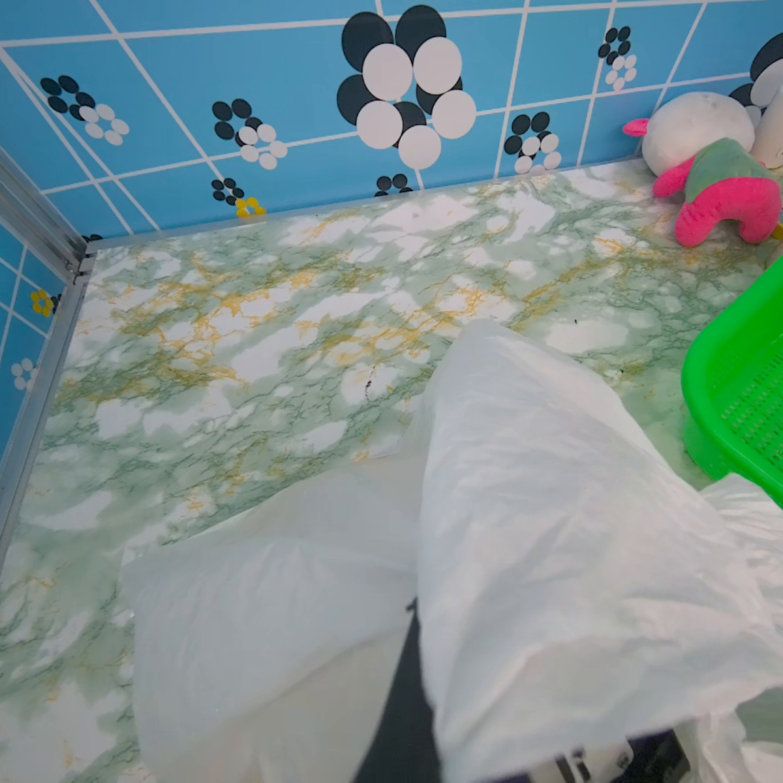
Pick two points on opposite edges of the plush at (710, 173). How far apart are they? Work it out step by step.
Physical span ~ 17.2 cm
Edges: (674, 99), (742, 238)
Apparent span = sqrt((742 - 674)**2 + (238 - 99)**2) = 155 px
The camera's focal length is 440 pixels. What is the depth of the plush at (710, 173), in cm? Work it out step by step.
Distance from the camera = focal length * physical span / apparent span = 440 * 17.2 / 155 = 48.8 cm
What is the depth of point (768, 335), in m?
0.419
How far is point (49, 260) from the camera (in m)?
0.552
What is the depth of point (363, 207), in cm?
55.9
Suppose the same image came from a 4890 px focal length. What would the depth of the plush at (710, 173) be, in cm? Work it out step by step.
Distance from the camera = focal length * physical span / apparent span = 4890 * 17.2 / 155 = 542.6 cm
